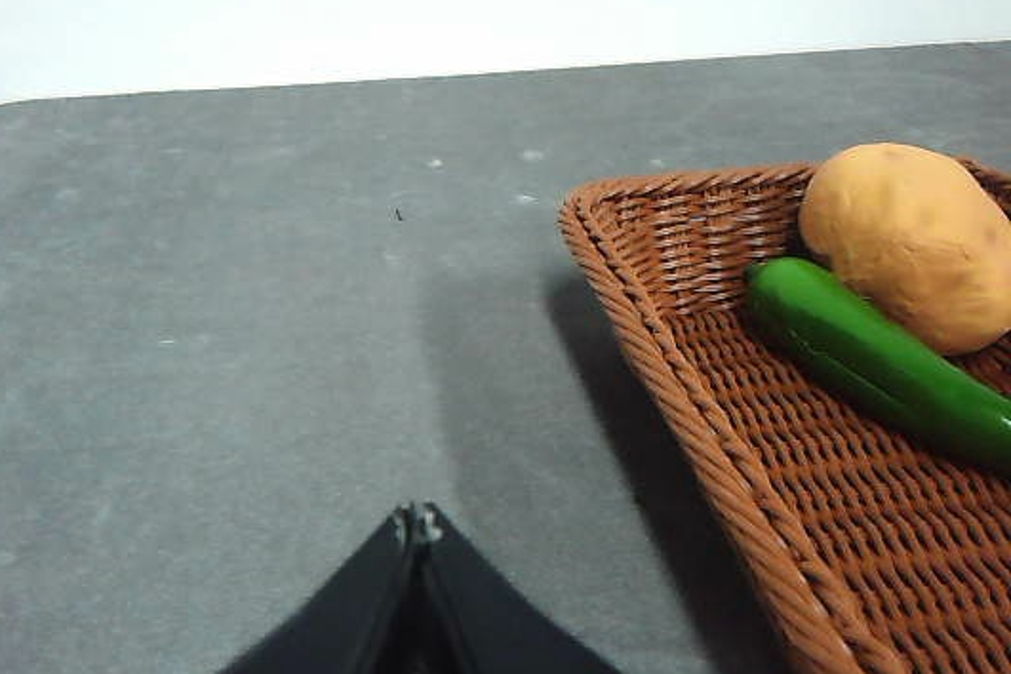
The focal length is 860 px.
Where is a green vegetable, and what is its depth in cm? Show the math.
Location: (878, 358)
Edge pixels: (856, 406), (907, 332)
Size in the image = √((907 - 856)² + (406 - 332)²) = 90 px
Actual size ≈ 3.1 cm
Distance = focal length · actual size / size in the image = 860 · 3.1 / 90 = 29.6 cm
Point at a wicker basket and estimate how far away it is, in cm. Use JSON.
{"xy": [688, 377], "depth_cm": 25.1}
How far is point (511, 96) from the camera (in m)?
0.690
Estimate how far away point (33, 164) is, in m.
0.605
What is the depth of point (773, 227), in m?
0.383
